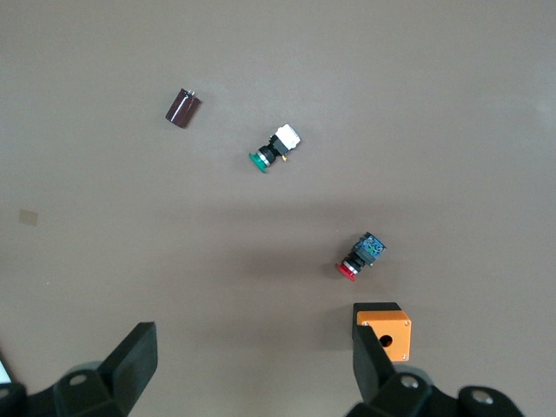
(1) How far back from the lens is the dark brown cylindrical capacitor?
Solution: 49.9 centimetres, roughly.
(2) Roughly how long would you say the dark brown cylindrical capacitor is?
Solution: It measures roughly 5.4 centimetres.
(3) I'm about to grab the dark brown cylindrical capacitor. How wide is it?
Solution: 3.2 centimetres wide.
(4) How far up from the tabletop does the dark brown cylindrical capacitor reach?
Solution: Its top is 2.5 centimetres up.
